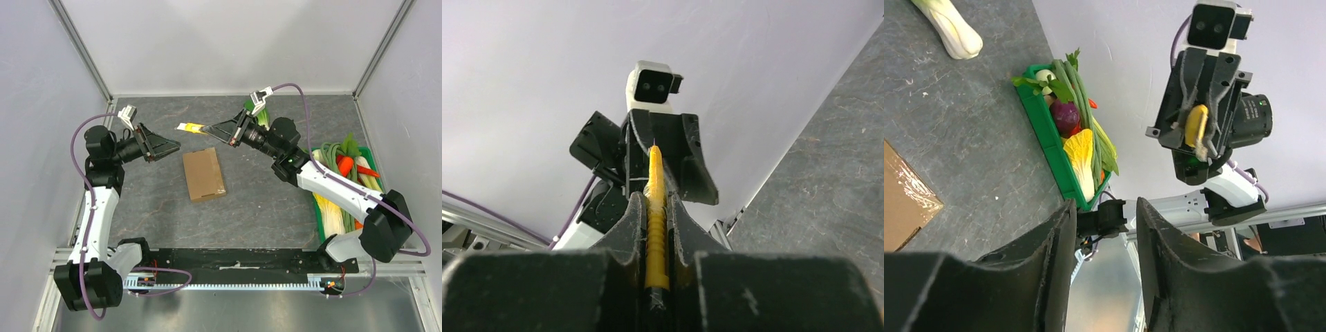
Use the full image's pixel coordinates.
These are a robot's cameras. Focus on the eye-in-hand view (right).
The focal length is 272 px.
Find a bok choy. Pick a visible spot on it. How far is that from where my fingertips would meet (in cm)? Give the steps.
Where the fingertips would meet: at (1105, 201), depth ≈ 14.9 cm
Bok choy: at (953, 33), depth ≈ 43.6 cm
Forward = object depth - fingertip depth = 43.6 - 14.9 = 28.7 cm
Right of the fingertips ≈ -25.1 cm
Down from the fingertips ≈ -23.6 cm
Straight-line distance = √(forward² + right² + down²) = √(28.7² + (-25.1)² + (-23.6)²) = 44.8 cm
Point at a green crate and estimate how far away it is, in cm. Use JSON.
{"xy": [1048, 142], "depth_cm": 64.8}
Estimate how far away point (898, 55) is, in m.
0.386
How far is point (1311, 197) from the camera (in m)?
0.880
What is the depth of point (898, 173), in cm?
31.6
